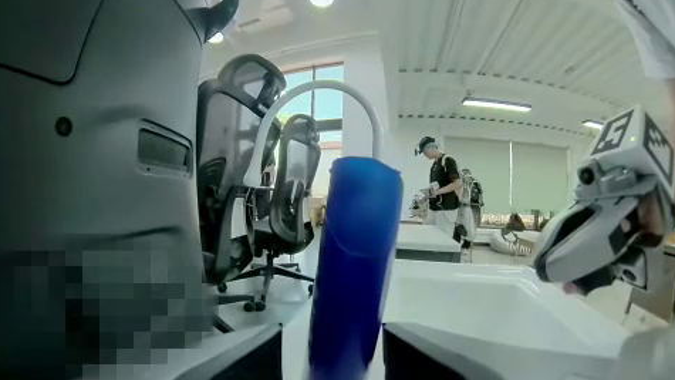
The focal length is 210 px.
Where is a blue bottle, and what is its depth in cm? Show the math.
Position in the image: (348, 298)
Opposite edges: (312, 307), (381, 318)
Size in the image = √((381 − 312)² + (318 − 307)²) = 70 px
Real size ≈ 2.9 cm
Depth = focal length × real size / size in the image = 210 × 2.9 / 70 = 8.7 cm
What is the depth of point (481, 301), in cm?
39.8
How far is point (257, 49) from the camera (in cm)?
468.1
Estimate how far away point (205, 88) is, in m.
0.516
